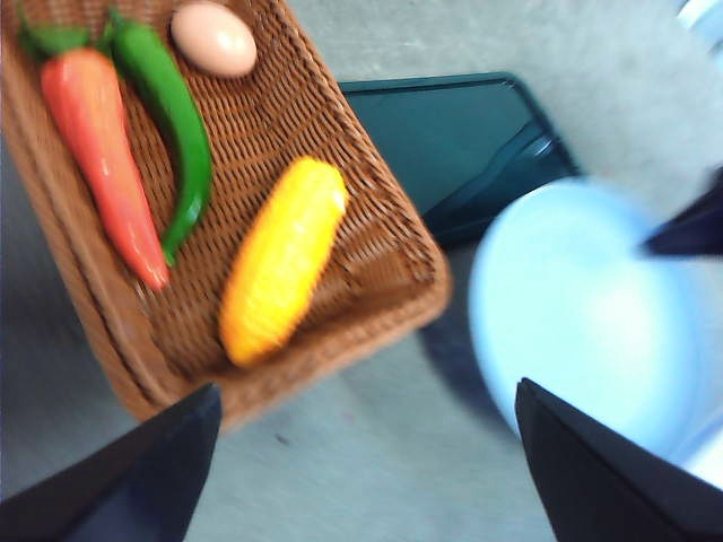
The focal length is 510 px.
What is the maximum extent of the yellow corn at [282, 259]?
Answer: I'd guess 0.134 meters.
I need the width of the yellow corn at [282, 259].
Answer: About 0.047 meters.
Nearer to camera: the yellow corn at [282, 259], or the brown wicker basket at [385, 282]?
Answer: The yellow corn, I think.
